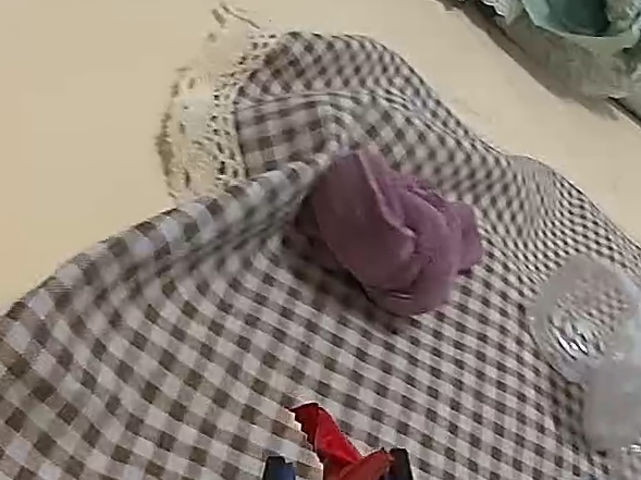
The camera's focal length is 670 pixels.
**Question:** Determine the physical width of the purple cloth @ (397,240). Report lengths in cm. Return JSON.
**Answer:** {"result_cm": 7}

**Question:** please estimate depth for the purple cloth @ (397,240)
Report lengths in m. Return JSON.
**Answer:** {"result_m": 0.28}

